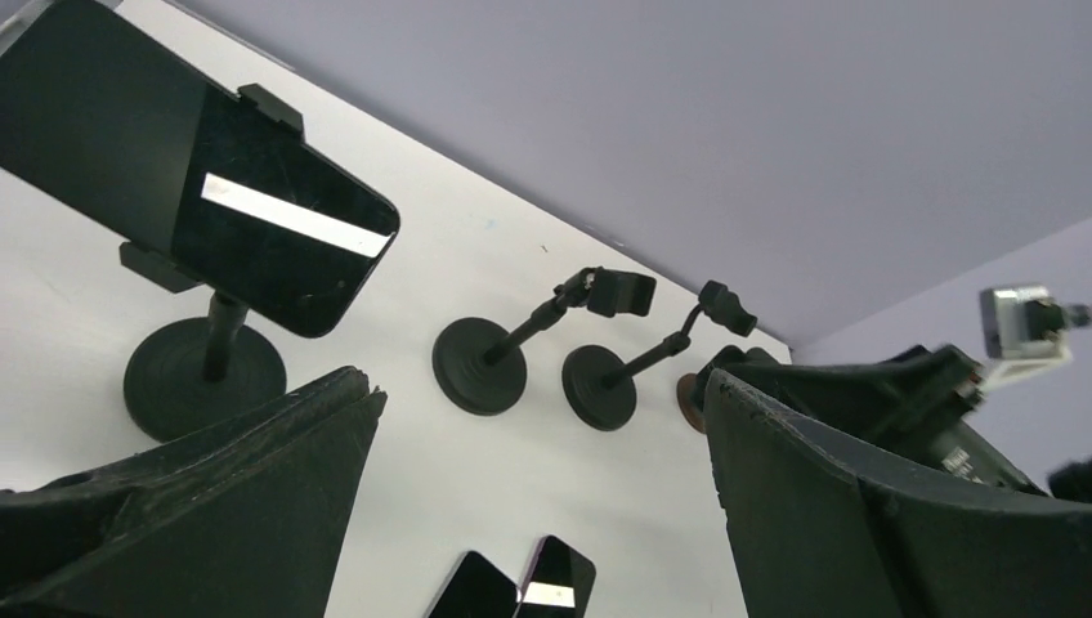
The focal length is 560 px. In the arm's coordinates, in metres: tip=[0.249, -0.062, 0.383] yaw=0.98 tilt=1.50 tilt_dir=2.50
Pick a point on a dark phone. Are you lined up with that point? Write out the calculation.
Dark phone: at (479, 592)
Spot straight below the gripper: (250, 572)
Error right in the image ≈ 0.188 m
Error up in the image ≈ 0.001 m
Image right, in the arm's axes = (cos(yaw), sin(yaw)) = (cos(0.98), sin(0.98)) = (0.557, 0.830)
Image up, in the arm's axes = (-sin(yaw), cos(yaw)) = (-0.830, 0.557)
Move = error right × image right + error up × image up = 0.188 × (0.557, 0.830) + 0.001 × (-0.830, 0.557) = (0.104, 0.157) m
New position = tip + move = (0.249, -0.062) + (0.104, 0.157) = (0.353, 0.095) m
Length of the move = √(0.104² + 0.157²) = 0.188 m
Lined up (within 0.02 m)? 0.188 ≥ 0.02, so no
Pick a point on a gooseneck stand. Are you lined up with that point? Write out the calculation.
Gooseneck stand: at (206, 366)
Spot straight below the gripper: (250, 572)
Error right in the image ≈ -0.076 m
Error up in the image ≈ 0.130 m
Image right, in the arm's axes = (cos(yaw), sin(yaw)) = (cos(0.98), sin(0.98)) = (0.557, 0.830)
Image up, in the arm's axes = (-sin(yaw), cos(yaw)) = (-0.830, 0.557)
Move = error right × image right + error up × image up = -0.076 × (0.557, 0.830) + 0.130 × (-0.830, 0.557) = (-0.150, 0.009) m
New position = tip + move = (0.249, -0.062) + (-0.150, 0.009) = (0.099, -0.053) m
Length of the move = √((-0.150)² + 0.009²) = 0.150 m
Lined up (within 0.02 m)? 0.150 ≥ 0.02, so no
